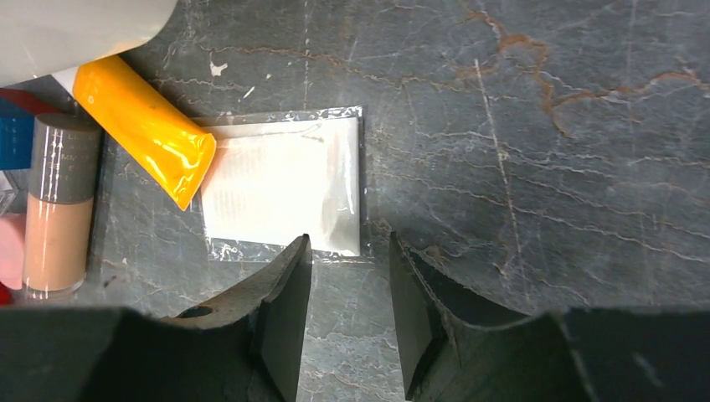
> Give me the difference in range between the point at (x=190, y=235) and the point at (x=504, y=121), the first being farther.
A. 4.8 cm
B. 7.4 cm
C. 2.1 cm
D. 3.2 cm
B.
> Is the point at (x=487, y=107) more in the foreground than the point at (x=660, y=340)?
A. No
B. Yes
A.
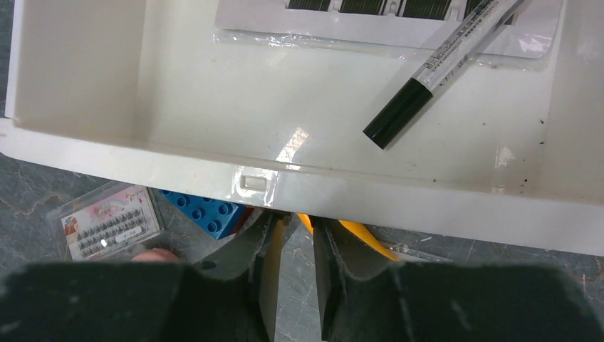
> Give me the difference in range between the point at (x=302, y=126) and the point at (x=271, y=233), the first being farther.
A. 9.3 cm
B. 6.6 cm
B.
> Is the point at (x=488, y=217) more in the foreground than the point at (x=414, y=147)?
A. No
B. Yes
B.
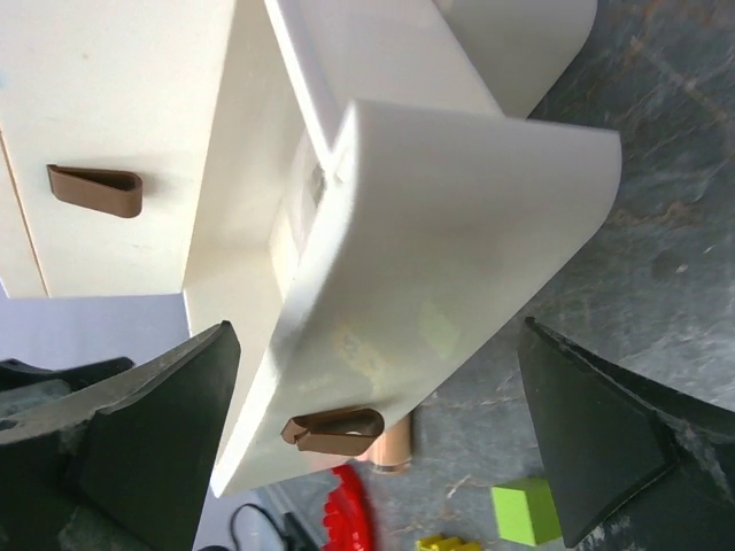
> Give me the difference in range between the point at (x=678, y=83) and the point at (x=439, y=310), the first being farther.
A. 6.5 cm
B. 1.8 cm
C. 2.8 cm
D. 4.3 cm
D.
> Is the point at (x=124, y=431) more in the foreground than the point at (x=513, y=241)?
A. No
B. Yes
B.
